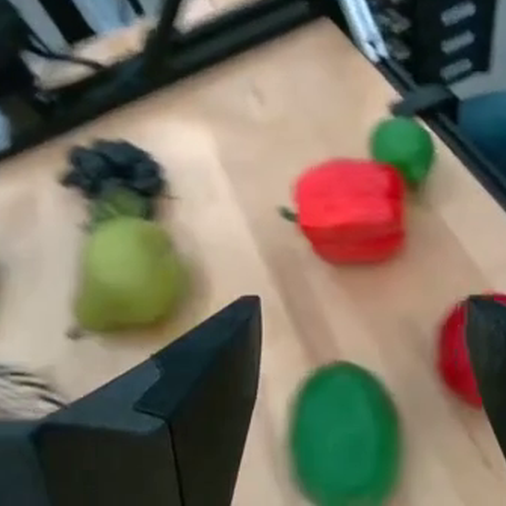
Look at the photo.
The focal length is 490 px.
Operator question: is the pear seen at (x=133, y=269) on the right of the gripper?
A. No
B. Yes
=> A
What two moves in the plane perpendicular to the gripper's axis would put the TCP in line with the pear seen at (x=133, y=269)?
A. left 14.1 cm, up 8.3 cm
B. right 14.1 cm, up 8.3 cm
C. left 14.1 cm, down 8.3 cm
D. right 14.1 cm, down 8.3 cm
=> C
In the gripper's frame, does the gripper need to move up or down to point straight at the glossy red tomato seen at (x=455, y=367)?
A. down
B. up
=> A
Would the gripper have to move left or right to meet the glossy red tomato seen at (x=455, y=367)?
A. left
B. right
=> B
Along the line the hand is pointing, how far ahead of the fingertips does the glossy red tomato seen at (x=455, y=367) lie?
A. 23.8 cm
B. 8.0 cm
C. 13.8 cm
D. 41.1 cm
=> C
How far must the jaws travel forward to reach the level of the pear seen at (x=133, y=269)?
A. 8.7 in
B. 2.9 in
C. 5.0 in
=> A
